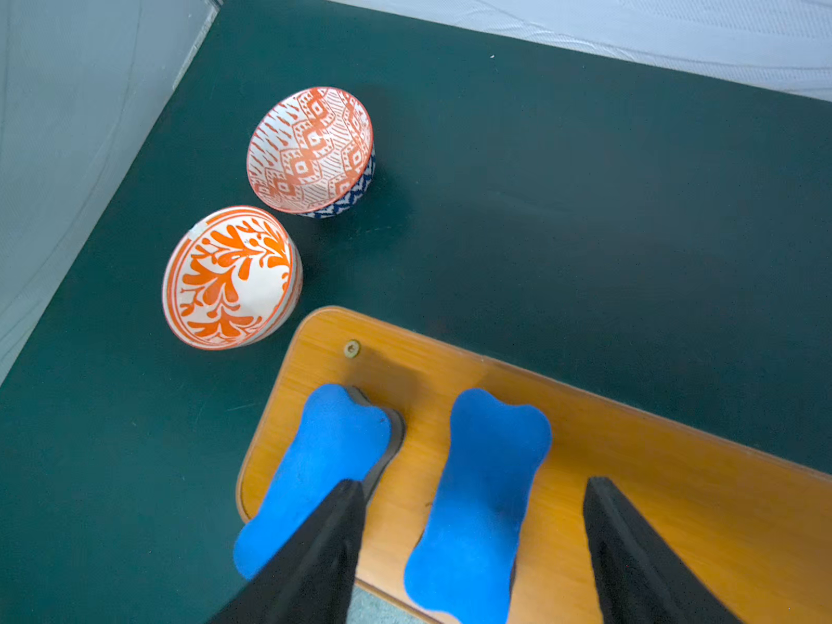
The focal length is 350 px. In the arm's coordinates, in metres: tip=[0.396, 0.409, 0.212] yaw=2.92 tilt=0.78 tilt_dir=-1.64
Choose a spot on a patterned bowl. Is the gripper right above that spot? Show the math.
Patterned bowl: at (310, 157)
Where the gripper would land: (482, 501)
Error right in the picture ≈ -0.184 m
Error up in the picture ≈ 0.258 m
Picture right, in the arm's axes = (cos(yaw), sin(yaw)) = (cos(2.92), sin(2.92)) = (-0.976, 0.220)
Picture up, in the arm's axes = (-sin(yaw), cos(yaw)) = (-0.220, -0.976)
Move = error right × picture right + error up × picture up = -0.184 × (-0.976, 0.220) + 0.258 × (-0.220, -0.976) = (0.123, -0.292) m
Goal = tip + move = (0.396, 0.409) + (0.123, -0.292) = (0.519, 0.117) m
Length of the move = √(0.123² + (-0.292)²) = 0.317 m
Lined up (within 0.02 m)? 0.317 ≥ 0.02, so no
